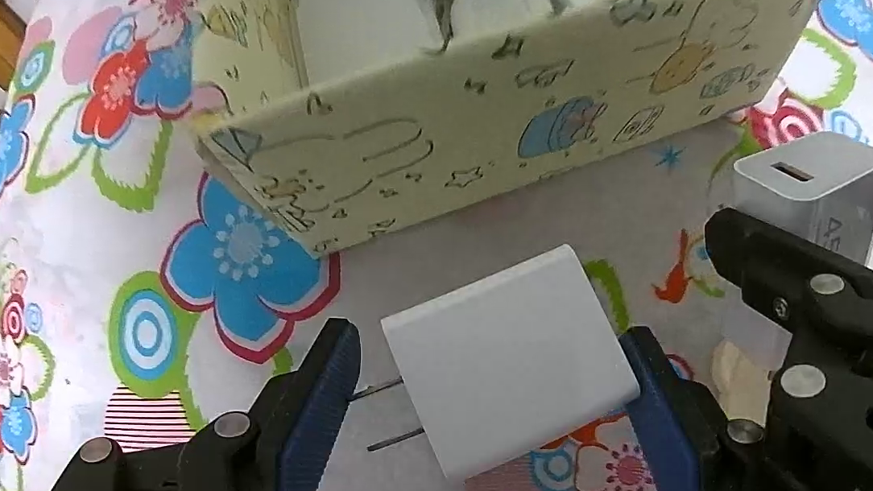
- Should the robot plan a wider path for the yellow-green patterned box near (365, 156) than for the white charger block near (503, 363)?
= yes
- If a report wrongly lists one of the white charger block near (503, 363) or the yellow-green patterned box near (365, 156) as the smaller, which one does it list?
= the yellow-green patterned box
